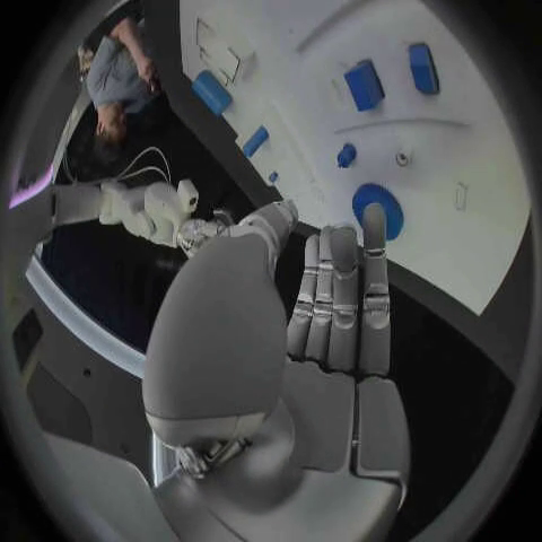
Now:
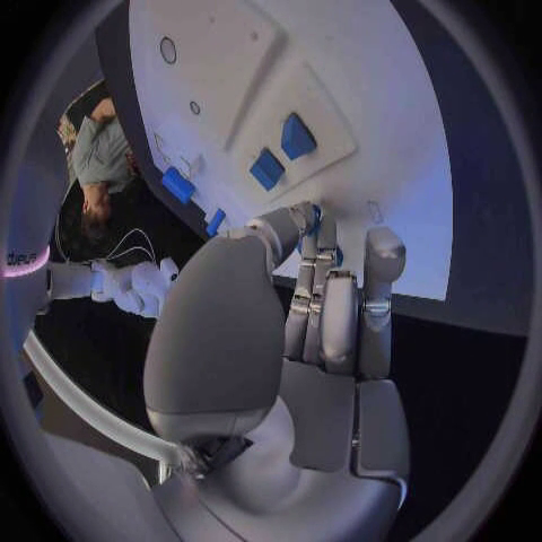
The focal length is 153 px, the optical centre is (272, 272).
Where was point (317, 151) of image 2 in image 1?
[435, 99]
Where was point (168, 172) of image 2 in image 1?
[201, 76]
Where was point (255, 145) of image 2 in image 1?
[352, 53]
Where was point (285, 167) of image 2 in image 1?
[385, 94]
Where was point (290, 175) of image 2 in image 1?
[389, 106]
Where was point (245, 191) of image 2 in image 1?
[307, 109]
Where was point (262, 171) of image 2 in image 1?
[364, 83]
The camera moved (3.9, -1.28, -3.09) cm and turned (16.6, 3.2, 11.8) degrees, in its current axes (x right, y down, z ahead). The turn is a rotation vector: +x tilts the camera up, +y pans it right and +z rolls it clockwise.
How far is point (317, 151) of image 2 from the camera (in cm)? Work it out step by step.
Same point in image 1: (435, 99)
Lens distortion: too large to triangulate
Estimated depth ≈ 8.9 cm
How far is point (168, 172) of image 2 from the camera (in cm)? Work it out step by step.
Same point in image 1: (201, 76)
Lens distortion: too large to triangulate
Estimated depth ≈ 22.4 cm
